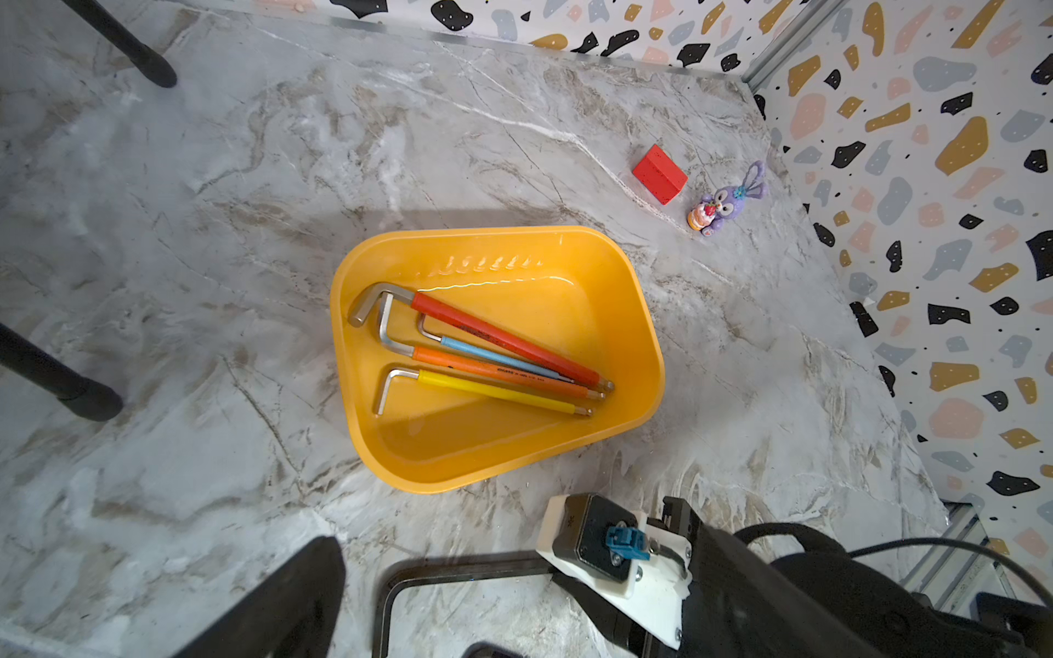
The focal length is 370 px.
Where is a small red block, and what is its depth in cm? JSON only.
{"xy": [660, 174], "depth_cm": 43.4}
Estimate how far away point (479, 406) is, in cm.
30.3
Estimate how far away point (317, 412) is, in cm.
26.1
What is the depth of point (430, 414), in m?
0.29
